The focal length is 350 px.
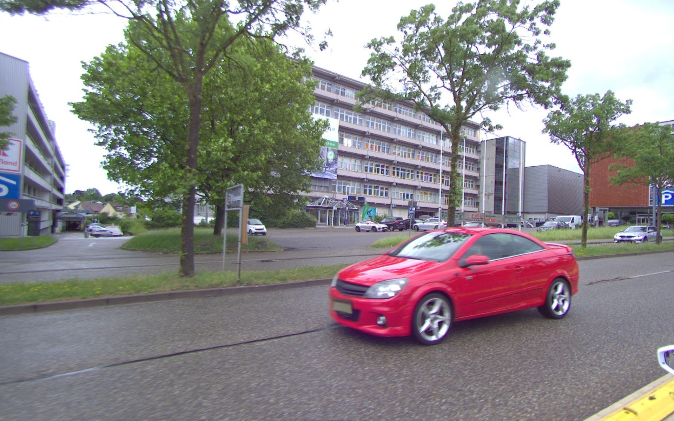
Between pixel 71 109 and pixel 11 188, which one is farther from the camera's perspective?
pixel 11 188

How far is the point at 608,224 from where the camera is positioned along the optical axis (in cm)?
4127

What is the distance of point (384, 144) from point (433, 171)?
53.2 ft

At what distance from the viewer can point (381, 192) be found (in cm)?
7316

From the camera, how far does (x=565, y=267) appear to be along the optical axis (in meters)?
5.62

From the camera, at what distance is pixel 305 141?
58.9 feet

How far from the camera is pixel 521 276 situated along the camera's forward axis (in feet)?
16.5

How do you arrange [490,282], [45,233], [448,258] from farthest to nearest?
[45,233] > [448,258] > [490,282]

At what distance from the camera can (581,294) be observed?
5861 millimetres

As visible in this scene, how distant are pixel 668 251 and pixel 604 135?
247 inches

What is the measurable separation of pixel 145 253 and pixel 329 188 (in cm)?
4779

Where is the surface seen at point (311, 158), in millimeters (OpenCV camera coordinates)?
(-1514, -2815, 18461)

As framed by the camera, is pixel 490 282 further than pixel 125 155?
No

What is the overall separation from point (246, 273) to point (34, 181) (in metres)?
54.0

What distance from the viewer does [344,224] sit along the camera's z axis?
52.6m

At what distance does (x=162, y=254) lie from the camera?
538 inches

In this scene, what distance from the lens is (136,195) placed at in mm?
19580

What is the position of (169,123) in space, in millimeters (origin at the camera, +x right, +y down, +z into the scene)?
(-7330, -3720, 14922)

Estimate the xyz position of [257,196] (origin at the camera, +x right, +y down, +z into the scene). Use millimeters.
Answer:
(-4074, -805, 17232)

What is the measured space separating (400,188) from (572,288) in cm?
6865

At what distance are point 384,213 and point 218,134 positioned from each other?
44.7 metres

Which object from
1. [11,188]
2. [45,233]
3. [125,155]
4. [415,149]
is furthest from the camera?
[415,149]

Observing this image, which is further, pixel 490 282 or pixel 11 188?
pixel 11 188
